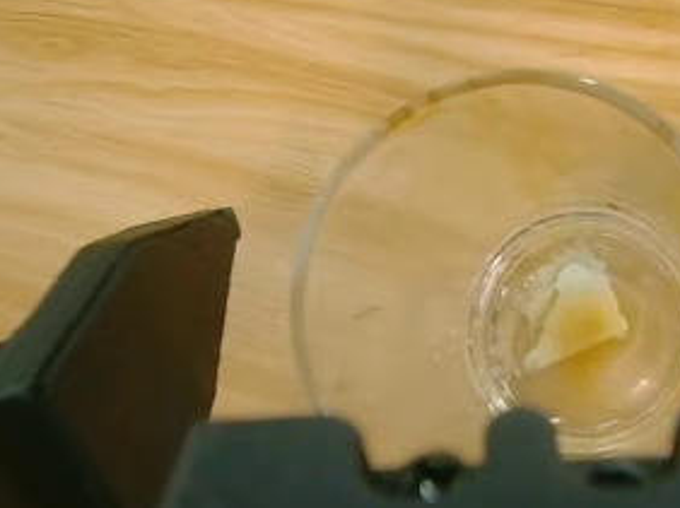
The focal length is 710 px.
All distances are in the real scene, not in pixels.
1. Kindly provide the distance between the spot at pixel column 456, row 66 and the spot at pixel column 563, row 186. Roughly is fine.
2 inches
2. How much farther from the camera is the spot at pixel column 174, row 10 than the spot at pixel column 456, row 66? Roughly is fine.
2 inches
3. Which one's further back, the spot at pixel column 305, row 220 or the spot at pixel column 95, row 391?
The spot at pixel column 305, row 220
4. What depth does the camera see the spot at pixel column 136, row 461 at? Roughly is fine.
4 inches
